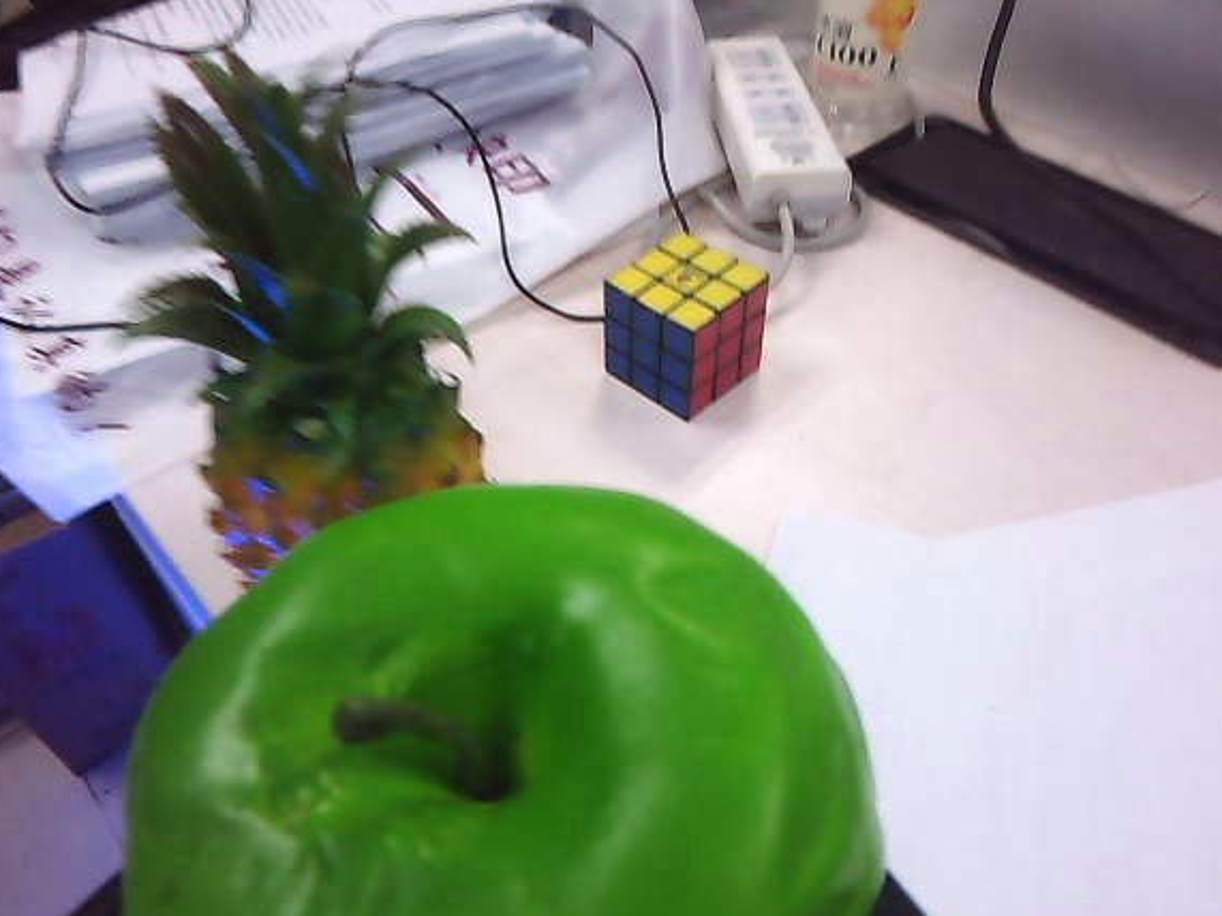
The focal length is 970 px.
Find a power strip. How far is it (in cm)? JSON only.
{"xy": [786, 159], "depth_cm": 55.4}
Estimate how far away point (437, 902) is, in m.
0.073
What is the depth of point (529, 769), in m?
0.087
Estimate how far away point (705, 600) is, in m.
0.094
